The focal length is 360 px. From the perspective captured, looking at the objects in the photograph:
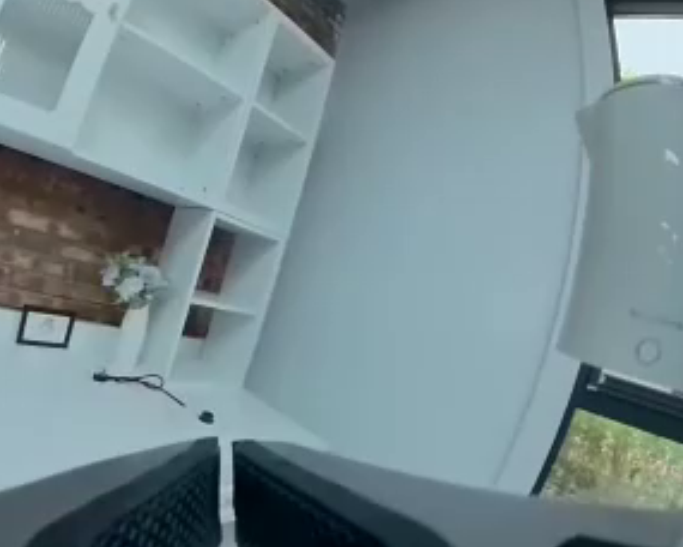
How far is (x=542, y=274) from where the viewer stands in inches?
40.45

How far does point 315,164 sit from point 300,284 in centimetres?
54.4

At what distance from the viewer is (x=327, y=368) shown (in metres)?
1.312

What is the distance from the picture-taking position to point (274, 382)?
1.428 meters

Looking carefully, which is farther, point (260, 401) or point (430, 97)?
point (430, 97)

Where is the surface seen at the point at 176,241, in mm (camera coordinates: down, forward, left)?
(-96, 991, 483)

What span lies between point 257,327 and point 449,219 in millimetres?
716

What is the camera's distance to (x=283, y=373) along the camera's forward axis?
1.415 metres

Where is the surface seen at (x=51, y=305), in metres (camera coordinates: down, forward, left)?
(0.109, 0.838, 0.838)

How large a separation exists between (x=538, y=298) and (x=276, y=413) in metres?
0.799

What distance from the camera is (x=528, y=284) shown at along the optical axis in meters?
1.044

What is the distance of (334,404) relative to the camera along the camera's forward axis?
4.123 feet

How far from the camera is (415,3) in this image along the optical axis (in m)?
1.475

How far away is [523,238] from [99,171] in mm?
1183

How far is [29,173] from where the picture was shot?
2.349 feet

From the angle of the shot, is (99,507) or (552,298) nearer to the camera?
(99,507)

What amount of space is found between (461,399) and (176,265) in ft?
2.989

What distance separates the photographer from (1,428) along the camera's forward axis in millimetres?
405

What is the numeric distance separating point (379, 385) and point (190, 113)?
3.531ft

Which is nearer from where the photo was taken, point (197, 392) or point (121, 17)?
point (121, 17)

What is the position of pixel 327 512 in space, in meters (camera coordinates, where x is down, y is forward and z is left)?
(0.051, 0.072, 0.000)

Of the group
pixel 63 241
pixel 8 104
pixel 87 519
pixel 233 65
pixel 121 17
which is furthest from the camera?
pixel 233 65

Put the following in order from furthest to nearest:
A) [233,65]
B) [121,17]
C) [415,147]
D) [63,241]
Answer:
[415,147] > [233,65] > [63,241] > [121,17]
